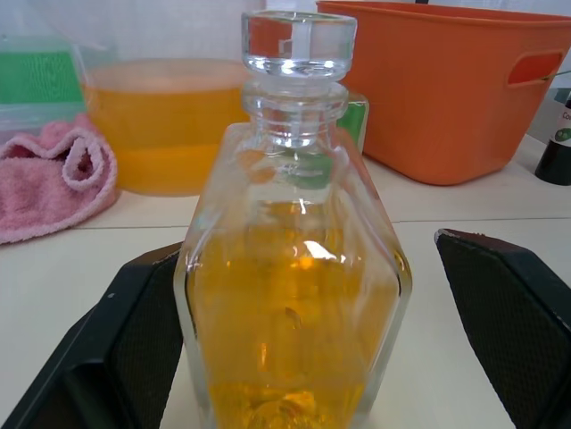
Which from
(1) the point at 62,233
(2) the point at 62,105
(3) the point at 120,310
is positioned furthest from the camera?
(2) the point at 62,105

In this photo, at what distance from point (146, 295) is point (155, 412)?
2.3cm

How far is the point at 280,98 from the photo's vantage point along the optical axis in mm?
76

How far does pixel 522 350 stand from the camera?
65 millimetres

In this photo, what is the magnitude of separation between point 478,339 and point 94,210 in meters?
0.276

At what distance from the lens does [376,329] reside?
0.294 feet

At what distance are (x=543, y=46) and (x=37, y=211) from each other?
1.406 ft

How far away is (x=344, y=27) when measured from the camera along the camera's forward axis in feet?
0.220

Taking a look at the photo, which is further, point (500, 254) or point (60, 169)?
point (60, 169)

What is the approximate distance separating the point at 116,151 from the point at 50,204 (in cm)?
6.5

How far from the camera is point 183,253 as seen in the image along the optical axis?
0.247 feet

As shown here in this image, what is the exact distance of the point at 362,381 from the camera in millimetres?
103

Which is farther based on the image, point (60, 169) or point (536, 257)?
point (60, 169)

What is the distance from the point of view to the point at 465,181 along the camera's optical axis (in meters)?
0.353

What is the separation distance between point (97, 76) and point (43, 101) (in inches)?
5.46

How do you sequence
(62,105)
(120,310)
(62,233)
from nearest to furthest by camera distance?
(120,310) < (62,233) < (62,105)

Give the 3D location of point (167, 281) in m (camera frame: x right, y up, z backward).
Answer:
(-0.025, -0.015, -0.076)

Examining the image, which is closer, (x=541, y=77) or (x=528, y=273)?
(x=528, y=273)

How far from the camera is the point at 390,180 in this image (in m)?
0.359

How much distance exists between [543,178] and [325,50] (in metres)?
0.407

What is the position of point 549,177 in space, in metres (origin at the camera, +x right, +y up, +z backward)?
(0.281, 0.038, -0.367)

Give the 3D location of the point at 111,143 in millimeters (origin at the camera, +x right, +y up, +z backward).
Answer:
(-144, 58, -296)

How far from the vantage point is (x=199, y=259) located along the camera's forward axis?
73 mm
